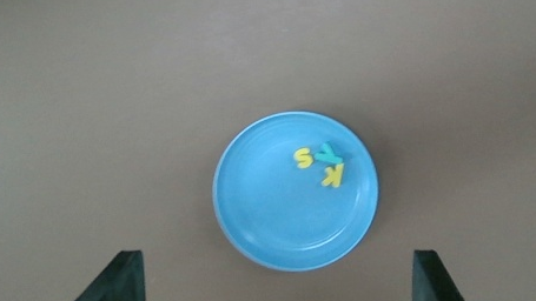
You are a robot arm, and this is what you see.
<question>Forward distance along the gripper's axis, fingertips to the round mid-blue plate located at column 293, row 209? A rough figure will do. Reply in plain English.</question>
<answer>The fingertips would draw even with the round mid-blue plate located at column 293, row 209 after a forward move of 16 in.</answer>
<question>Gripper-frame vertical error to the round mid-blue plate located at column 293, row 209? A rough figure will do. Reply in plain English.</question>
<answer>For the arm to point straight at the round mid-blue plate located at column 293, row 209, its up/down shift in the gripper's own frame is 5 in down.</answer>
